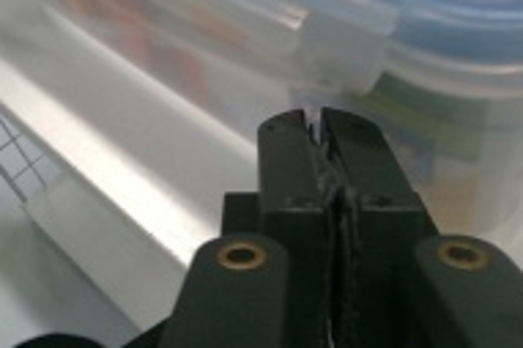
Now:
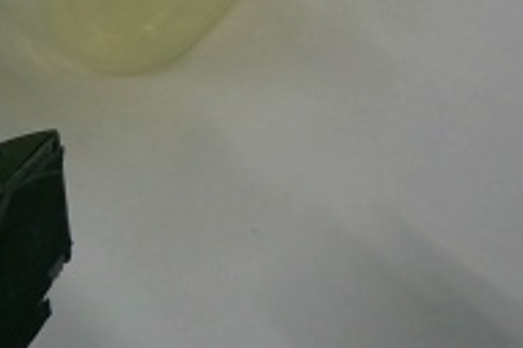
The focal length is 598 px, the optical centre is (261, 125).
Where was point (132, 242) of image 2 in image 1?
out of view
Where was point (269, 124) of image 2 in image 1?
out of view
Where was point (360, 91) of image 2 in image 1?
out of view
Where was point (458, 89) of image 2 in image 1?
out of view
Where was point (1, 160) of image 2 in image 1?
on the gripper
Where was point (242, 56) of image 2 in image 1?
out of view
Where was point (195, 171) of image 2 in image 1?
out of view
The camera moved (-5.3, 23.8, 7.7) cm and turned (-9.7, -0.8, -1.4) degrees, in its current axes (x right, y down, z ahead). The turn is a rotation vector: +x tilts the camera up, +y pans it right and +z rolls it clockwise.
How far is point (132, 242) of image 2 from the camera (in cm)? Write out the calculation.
In image 1: out of view, so can't triangulate
Depth by eye ≈ 15.2 cm
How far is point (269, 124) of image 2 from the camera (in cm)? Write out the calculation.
In image 1: out of view, so can't triangulate
Depth by eye ≈ 16.3 cm
